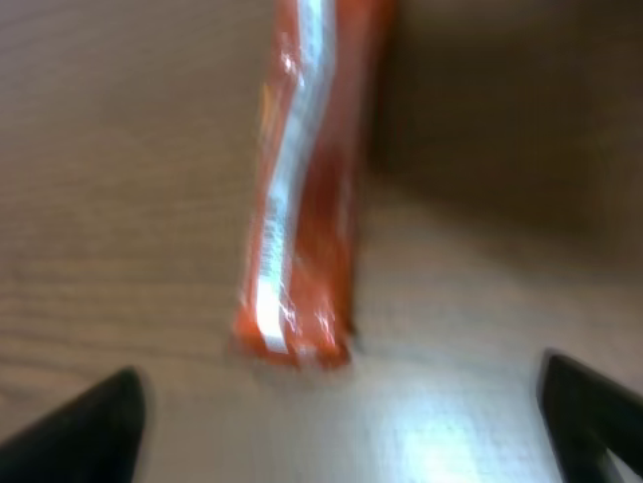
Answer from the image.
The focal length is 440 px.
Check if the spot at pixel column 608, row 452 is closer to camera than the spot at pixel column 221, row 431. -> Yes.
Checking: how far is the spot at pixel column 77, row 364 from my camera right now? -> 229 mm.
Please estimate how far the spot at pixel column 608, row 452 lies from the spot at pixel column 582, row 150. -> 99 mm.
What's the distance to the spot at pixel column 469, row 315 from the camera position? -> 158 mm.
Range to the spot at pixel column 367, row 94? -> 166 mm.
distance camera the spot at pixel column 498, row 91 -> 151 mm.
